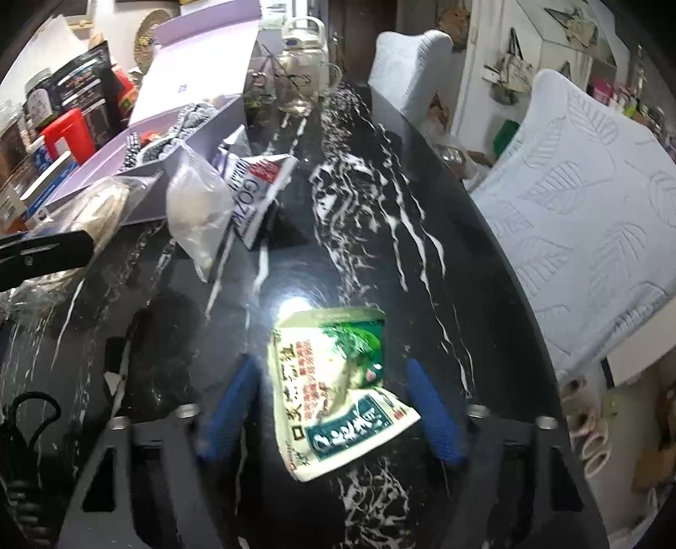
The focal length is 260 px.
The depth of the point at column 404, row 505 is 8.3 centimeters.
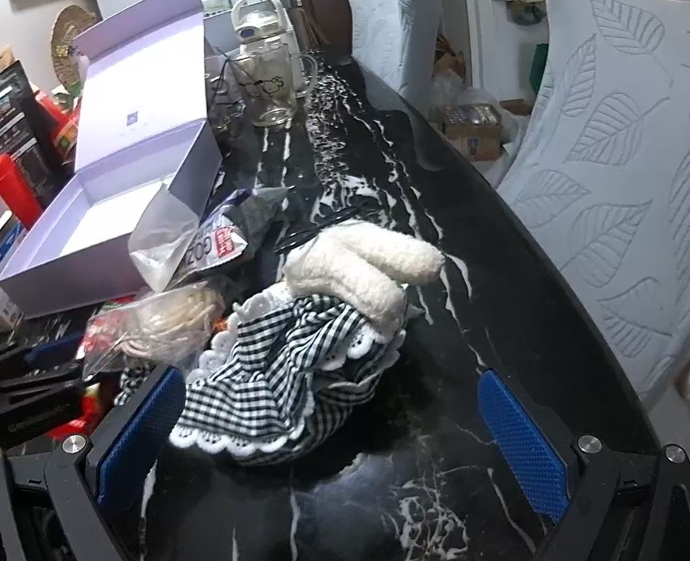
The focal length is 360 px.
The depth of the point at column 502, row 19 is 142.5 centimeters.
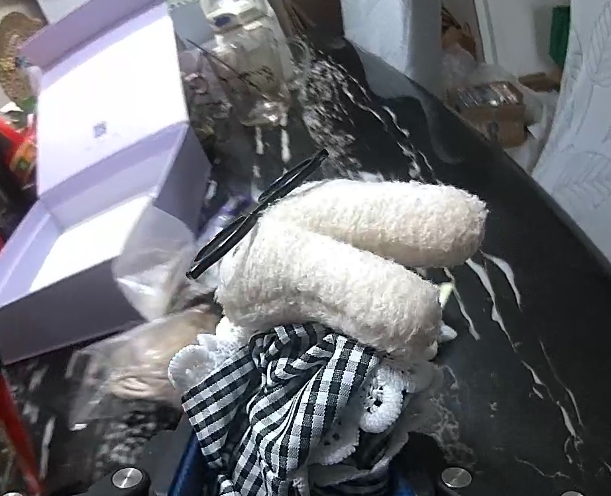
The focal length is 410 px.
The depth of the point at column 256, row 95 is 46.9 centimeters.
